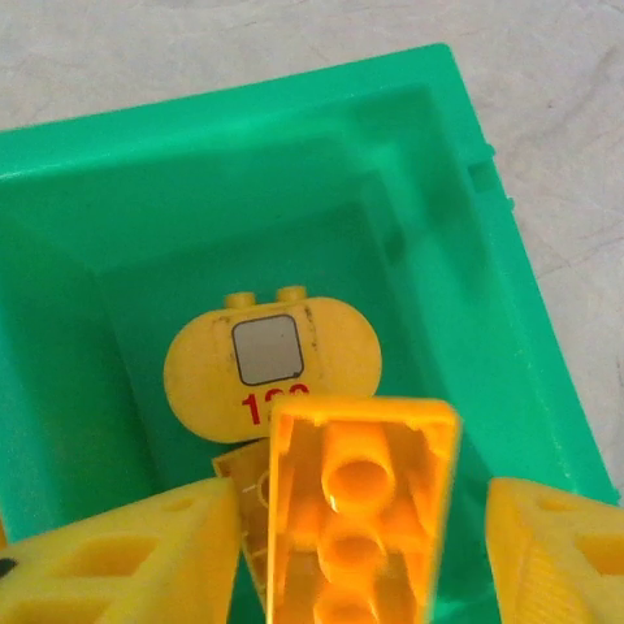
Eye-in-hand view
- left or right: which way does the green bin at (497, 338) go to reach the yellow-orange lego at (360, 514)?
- Left
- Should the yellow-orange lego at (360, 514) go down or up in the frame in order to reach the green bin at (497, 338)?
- Up
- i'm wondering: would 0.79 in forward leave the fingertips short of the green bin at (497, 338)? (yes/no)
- Yes
